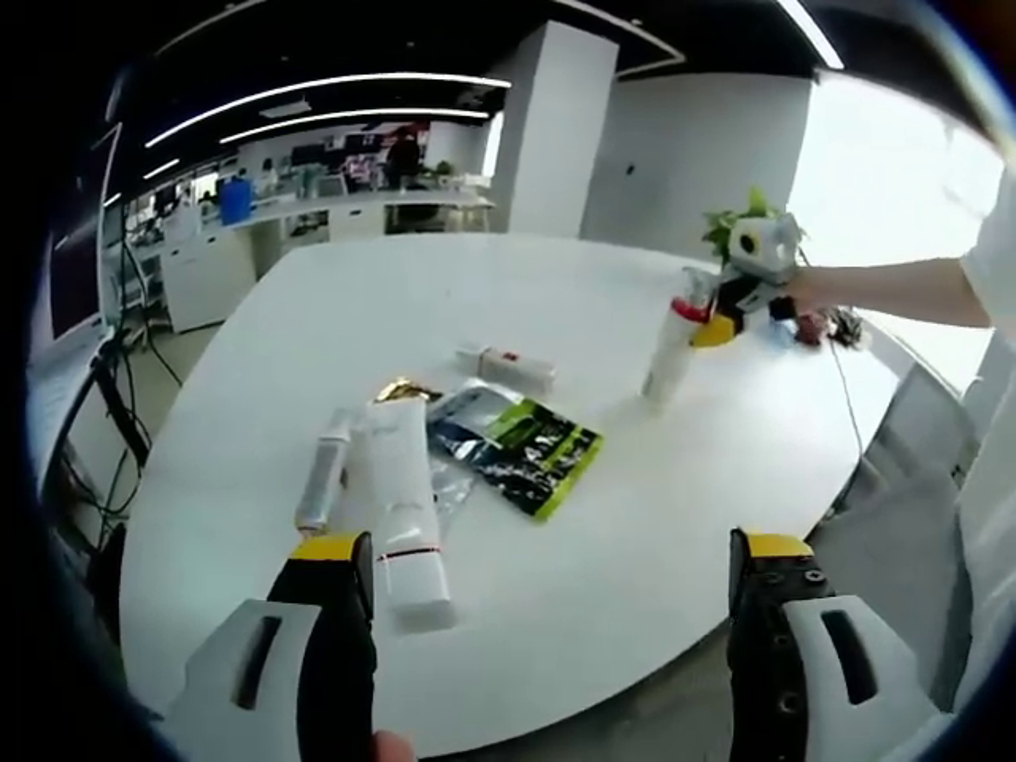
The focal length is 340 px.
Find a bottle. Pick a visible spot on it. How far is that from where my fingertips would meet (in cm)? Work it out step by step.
Where the fingertips would meet: pixel (534, 520), depth ≈ 12.4 cm
Bottle: pixel (499, 365), depth ≈ 36.2 cm
Forward = object depth - fingertip depth = 36.2 - 12.4 = 23.8 cm
Right of the fingertips ≈ -4.3 cm
Down from the fingertips ≈ -7.8 cm
Total distance = sqrt(forward^2 + right^2 + down^2) = sqrt(23.8^2 + (-4.3)^2 + (-7.8)^2) = 25.4 cm
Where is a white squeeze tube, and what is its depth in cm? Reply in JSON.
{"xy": [407, 531], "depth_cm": 18.2}
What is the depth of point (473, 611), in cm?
17.4
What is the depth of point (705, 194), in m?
2.16
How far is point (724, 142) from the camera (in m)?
1.82
